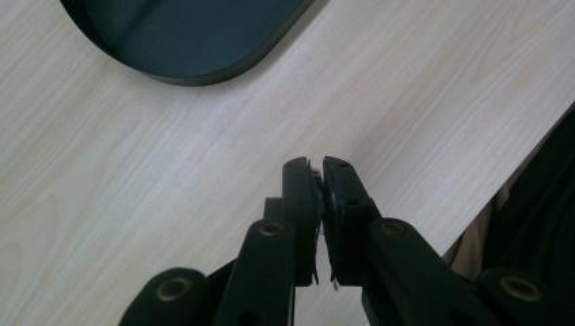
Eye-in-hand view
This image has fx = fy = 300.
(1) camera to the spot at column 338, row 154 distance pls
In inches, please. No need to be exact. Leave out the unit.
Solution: 9
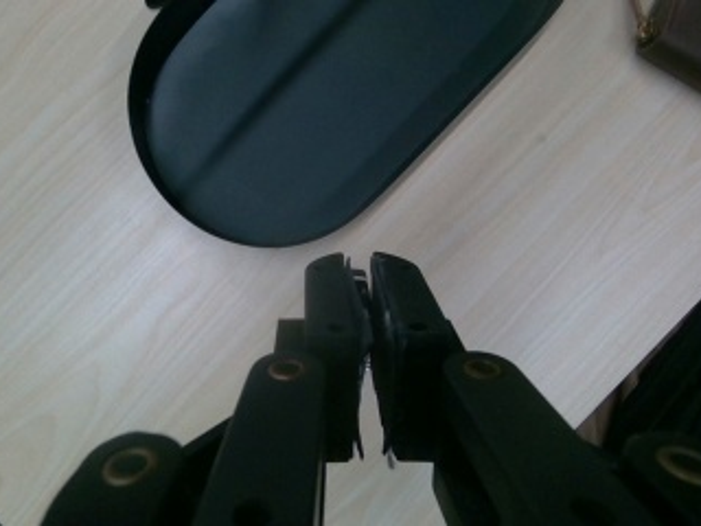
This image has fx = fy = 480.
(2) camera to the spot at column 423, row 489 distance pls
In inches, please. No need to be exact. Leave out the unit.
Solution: 12
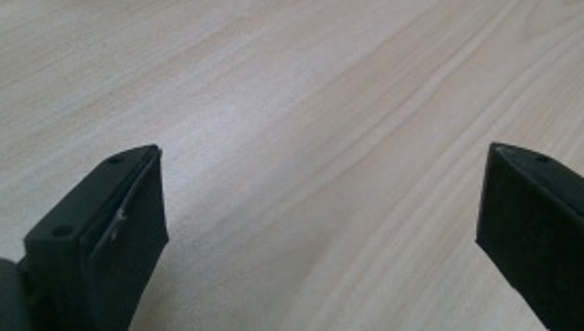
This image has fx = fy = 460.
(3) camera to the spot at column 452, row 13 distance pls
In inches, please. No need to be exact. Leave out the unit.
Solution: 8
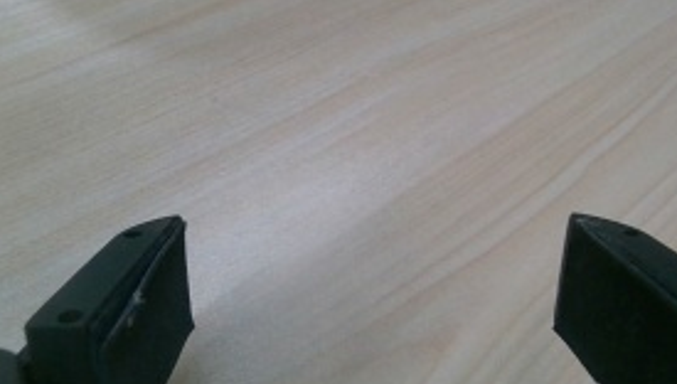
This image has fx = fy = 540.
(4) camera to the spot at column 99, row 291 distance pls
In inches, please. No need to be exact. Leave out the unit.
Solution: 3
